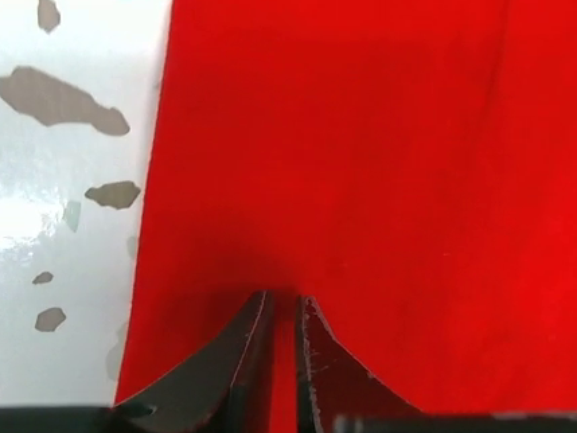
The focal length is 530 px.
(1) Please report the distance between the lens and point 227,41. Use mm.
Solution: The depth is 137mm.
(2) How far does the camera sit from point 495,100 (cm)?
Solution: 16.0cm.
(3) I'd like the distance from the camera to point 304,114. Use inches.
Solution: 5.8in.
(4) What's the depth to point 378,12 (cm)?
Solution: I'd say 14.4cm.
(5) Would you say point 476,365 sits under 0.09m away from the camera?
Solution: No
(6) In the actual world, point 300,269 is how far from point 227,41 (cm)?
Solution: approx 6.8cm
